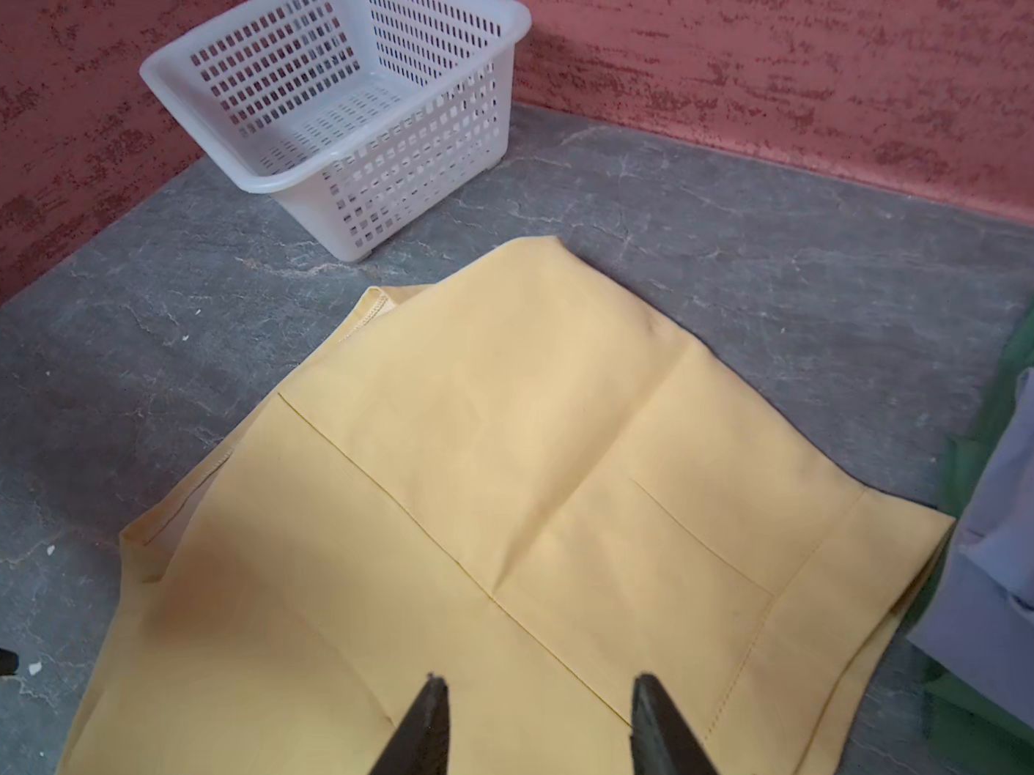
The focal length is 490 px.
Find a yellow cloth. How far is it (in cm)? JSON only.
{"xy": [514, 502], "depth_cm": 29.4}
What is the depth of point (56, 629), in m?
0.320
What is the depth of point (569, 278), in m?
0.337
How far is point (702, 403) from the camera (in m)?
0.314
